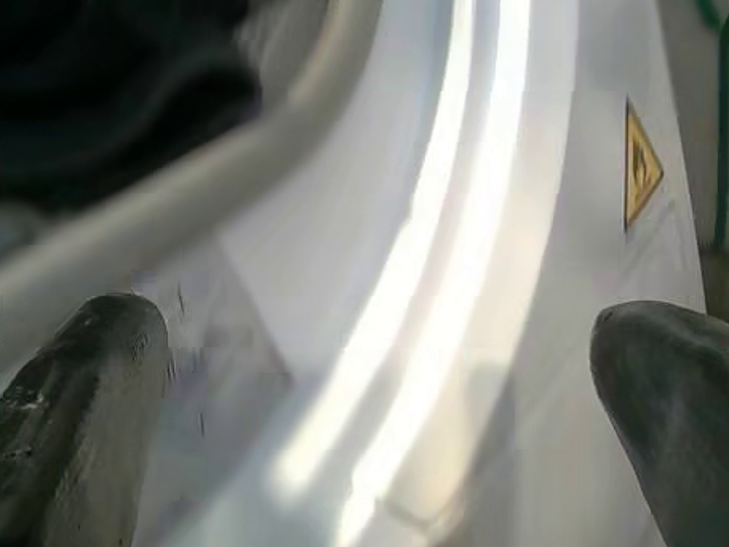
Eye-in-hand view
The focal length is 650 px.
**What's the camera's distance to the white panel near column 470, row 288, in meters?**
0.194

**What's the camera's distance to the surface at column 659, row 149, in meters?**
0.248

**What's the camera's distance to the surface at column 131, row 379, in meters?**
0.078

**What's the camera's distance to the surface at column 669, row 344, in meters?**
0.085

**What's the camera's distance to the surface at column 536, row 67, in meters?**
0.210

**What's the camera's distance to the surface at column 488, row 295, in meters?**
0.193

